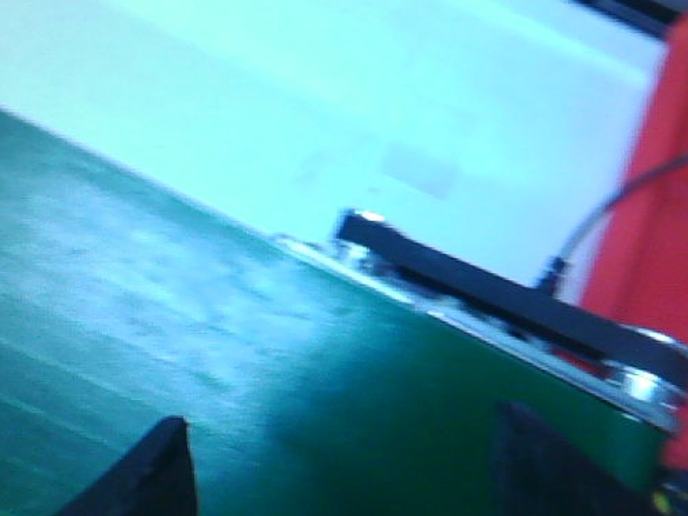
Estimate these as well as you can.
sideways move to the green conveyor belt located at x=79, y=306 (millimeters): 79 left
